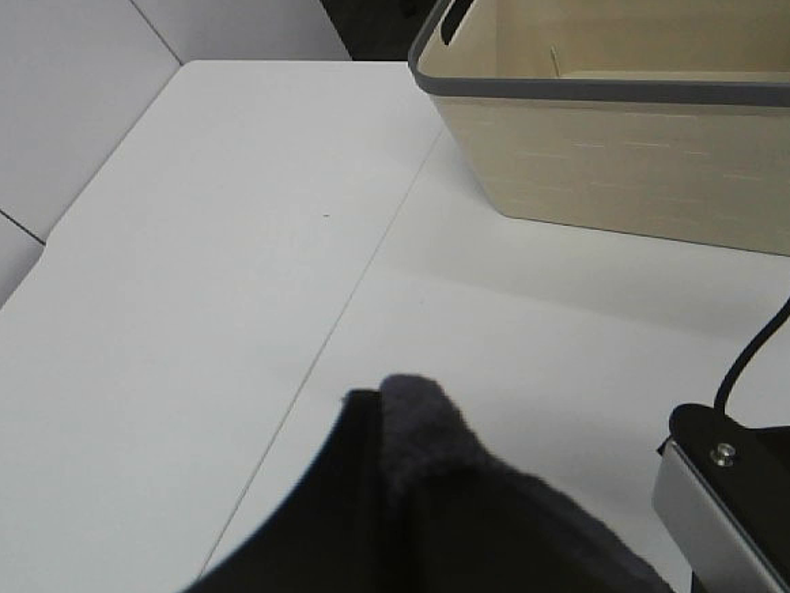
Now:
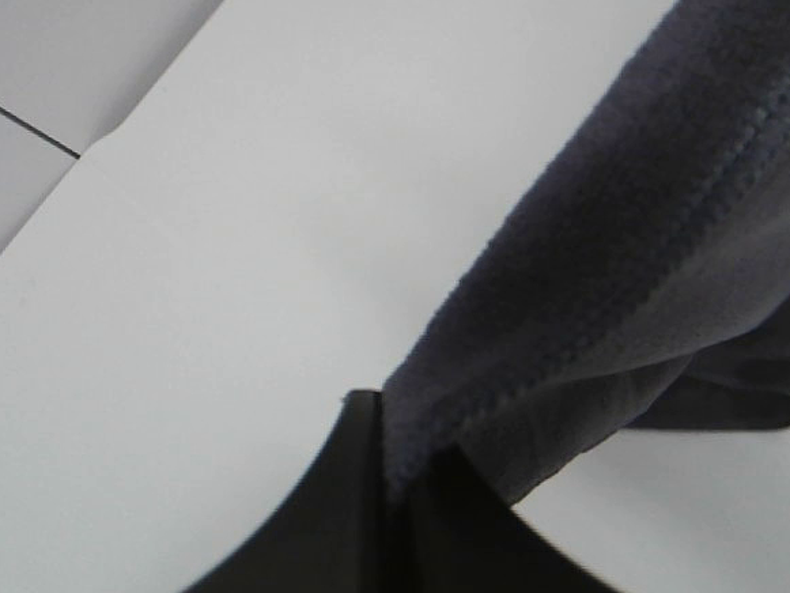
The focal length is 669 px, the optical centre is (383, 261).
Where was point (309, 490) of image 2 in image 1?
on the gripper
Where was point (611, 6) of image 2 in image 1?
[259, 308]
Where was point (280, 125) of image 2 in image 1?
[31, 429]
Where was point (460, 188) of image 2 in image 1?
[164, 456]
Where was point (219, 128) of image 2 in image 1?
out of view
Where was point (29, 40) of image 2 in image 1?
out of view
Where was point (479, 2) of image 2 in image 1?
[178, 313]
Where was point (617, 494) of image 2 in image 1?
out of view
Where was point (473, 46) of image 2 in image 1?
[174, 346]
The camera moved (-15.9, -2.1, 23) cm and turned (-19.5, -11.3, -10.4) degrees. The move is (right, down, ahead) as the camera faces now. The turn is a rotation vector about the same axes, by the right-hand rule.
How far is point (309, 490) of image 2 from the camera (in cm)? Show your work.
Match in image 1: it moves with the camera, so can't triangulate
Depth ≈ 8.4 cm
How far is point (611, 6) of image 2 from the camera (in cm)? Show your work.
Match in image 1: (259, 308)
Lens distortion: small
Corrected for the turn = (259, 308) rotated by (19.5, 11.3, 10.4) degrees = (405, 66)
Parallax in x = 405 - 611 = -206 px
Pixels from centre = 405 - 383 = 22 px
Depth = (focal length × move right - pixels from centre × move ahead) / parallax = (669 × (-15.9) - 22 × 23) / (-206) = (-10637.1 - 506) / (-206) = -11143.1 / (-206) = 54.1 cm
